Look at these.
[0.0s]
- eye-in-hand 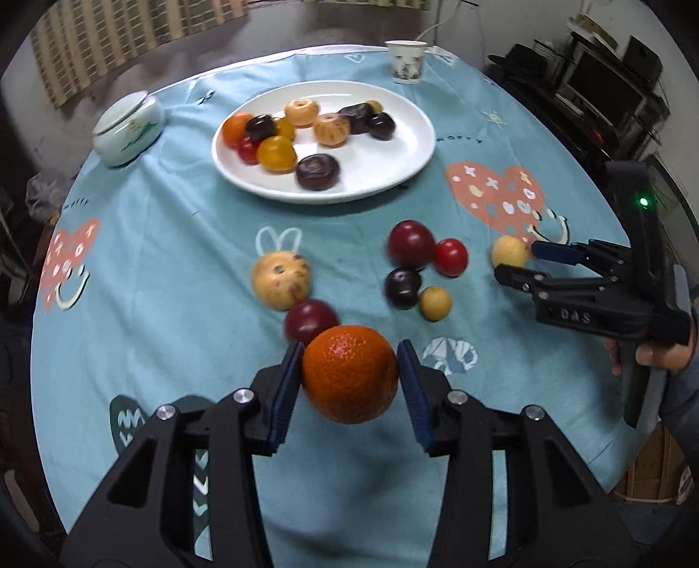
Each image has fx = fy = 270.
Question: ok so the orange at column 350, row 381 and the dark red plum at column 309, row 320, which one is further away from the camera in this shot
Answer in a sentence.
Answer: Of the pair the orange at column 350, row 381 and the dark red plum at column 309, row 320, the one farther out is the dark red plum.

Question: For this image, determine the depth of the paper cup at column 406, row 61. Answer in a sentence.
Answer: The camera sees the paper cup at column 406, row 61 at a depth of 0.343 meters.

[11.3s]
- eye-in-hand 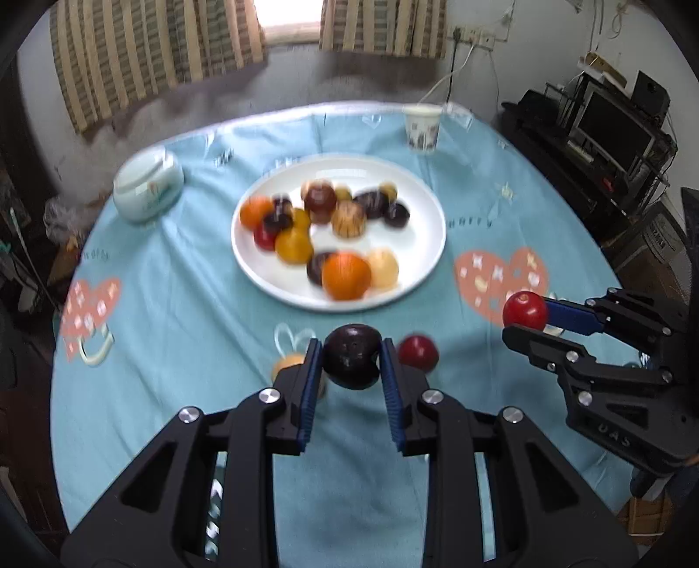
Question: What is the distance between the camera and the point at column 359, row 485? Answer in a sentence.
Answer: In camera coordinates, the point at column 359, row 485 has a depth of 0.177 meters.

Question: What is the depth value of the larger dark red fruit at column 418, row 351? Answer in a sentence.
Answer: From the lens, the larger dark red fruit at column 418, row 351 is about 0.216 meters away.

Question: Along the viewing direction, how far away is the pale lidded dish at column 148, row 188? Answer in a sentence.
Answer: The image puts the pale lidded dish at column 148, row 188 at a depth of 0.305 meters.

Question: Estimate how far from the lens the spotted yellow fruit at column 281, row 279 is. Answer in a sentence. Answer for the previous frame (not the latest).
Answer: The spotted yellow fruit at column 281, row 279 lies at roughly 0.184 meters from the camera.

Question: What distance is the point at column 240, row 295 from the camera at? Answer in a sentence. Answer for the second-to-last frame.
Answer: From the look of it, the point at column 240, row 295 is 0.207 meters from the camera.

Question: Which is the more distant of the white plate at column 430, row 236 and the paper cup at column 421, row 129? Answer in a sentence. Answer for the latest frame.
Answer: Of the white plate at column 430, row 236 and the paper cup at column 421, row 129, the one sitting further away is the paper cup.

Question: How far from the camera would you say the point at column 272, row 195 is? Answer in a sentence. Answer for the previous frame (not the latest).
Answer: Looking through the camera, the point at column 272, row 195 is about 0.211 meters away.

